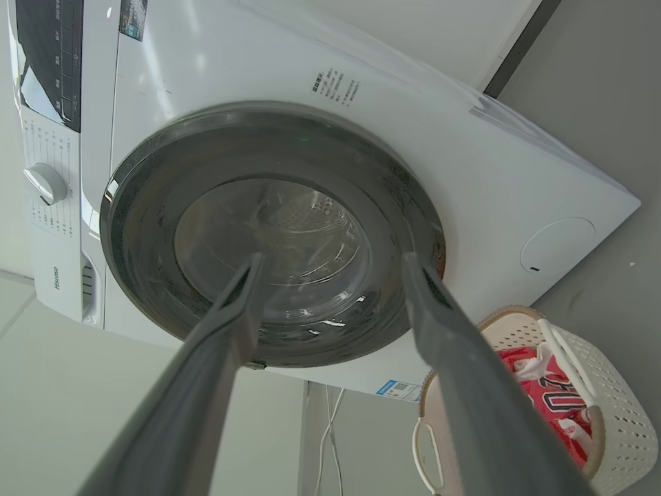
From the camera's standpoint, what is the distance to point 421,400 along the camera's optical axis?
629mm

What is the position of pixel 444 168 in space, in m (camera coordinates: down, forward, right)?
(-0.103, 0.435, 0.145)

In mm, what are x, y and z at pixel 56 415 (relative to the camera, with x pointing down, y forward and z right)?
(542, 1067, -890)

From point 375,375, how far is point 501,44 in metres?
0.893

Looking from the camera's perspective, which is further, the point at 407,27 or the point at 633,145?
the point at 407,27

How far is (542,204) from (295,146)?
35.4cm

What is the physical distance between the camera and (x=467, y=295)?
583 mm

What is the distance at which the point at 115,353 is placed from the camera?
1304 millimetres

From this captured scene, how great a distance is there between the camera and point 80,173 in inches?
17.65

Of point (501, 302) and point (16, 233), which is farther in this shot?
point (16, 233)

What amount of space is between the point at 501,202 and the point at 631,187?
257 mm

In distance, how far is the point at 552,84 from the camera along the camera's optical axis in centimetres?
76.3

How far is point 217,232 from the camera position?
52.6 centimetres

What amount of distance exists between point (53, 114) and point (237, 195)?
0.783 feet

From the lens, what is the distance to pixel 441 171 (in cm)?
43.7

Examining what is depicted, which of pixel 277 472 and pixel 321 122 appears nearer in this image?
pixel 321 122

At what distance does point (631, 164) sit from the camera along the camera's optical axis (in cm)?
54.2

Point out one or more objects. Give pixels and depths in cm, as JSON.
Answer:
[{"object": "door", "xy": [270, 228], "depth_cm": 54.6}]
